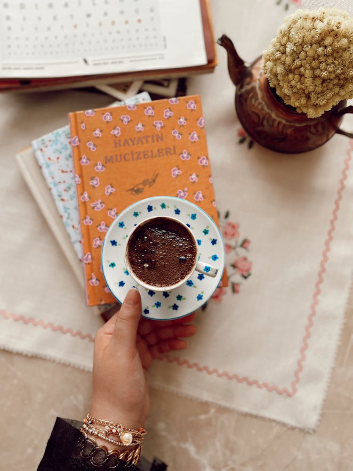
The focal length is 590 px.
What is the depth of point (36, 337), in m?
0.625
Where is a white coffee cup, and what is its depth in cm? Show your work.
Location: (195, 267)
Edge pixels: (125, 246), (217, 271)
Size in the image = √((217 - 125)² + (271 - 246)²) = 95 px
Real size ≈ 8.5 cm
Distance from the camera = focal length × real size / size in the image = 590 × 8.5 / 95 = 52.8 cm
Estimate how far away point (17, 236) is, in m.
0.628
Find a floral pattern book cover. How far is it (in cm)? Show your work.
Location: (135, 168)
Edge pixels: (86, 296), (185, 96)
Size in the image = √((185 - 86)² + (296 - 96)²) = 223 px
Real size ≈ 22.1 cm
Distance from the camera = focal length × real size / size in the image = 590 × 22.1 / 223 = 58.5 cm
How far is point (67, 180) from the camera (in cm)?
60.3
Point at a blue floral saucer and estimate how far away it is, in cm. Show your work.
Location: (187, 289)
Edge pixels: (119, 214), (207, 299)
Size in the image = √((207 - 119)² + (299 - 214)²) = 122 px
Real size ≈ 11.6 cm
Distance from the camera = focal length × real size / size in the image = 590 × 11.6 / 122 = 56.1 cm
